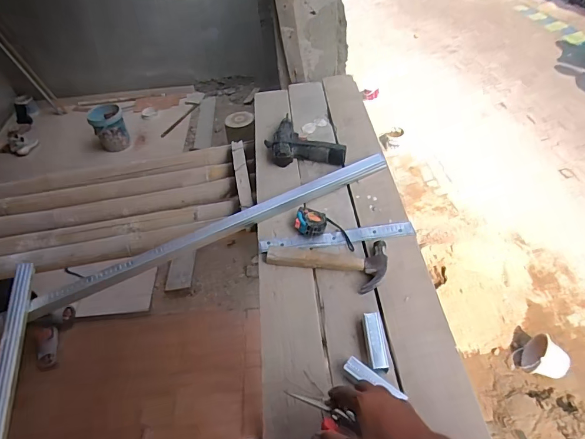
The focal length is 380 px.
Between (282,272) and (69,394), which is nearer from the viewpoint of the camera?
(282,272)

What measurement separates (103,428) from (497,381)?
2234mm

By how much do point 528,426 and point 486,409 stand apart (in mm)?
203

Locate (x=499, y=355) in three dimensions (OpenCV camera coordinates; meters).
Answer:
(1.232, 0.809, 2.252)

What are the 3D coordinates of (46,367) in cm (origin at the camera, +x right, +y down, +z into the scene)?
(-136.8, 82.2, 210.7)

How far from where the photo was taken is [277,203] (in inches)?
36.27

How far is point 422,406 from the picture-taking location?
611 mm

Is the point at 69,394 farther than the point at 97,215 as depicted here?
Yes

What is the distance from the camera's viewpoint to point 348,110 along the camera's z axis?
3.729 ft

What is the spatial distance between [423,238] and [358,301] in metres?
2.14

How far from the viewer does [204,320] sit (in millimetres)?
2446

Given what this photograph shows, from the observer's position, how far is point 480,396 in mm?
2201

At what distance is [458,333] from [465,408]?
6.488 feet

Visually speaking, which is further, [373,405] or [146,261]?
[146,261]

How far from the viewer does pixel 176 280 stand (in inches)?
99.19

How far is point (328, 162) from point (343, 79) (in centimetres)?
39.7

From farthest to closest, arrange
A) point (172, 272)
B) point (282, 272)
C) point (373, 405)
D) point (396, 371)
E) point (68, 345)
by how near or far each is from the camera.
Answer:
1. point (172, 272)
2. point (68, 345)
3. point (282, 272)
4. point (396, 371)
5. point (373, 405)

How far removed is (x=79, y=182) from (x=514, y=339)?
2491mm

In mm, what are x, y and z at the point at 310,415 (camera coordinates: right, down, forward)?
(29, 319, 619)

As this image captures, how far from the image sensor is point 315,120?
1161 millimetres

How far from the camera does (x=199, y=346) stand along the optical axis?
7.885 feet

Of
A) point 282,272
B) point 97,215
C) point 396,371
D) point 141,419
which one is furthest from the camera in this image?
point 141,419

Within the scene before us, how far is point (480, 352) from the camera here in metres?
2.30
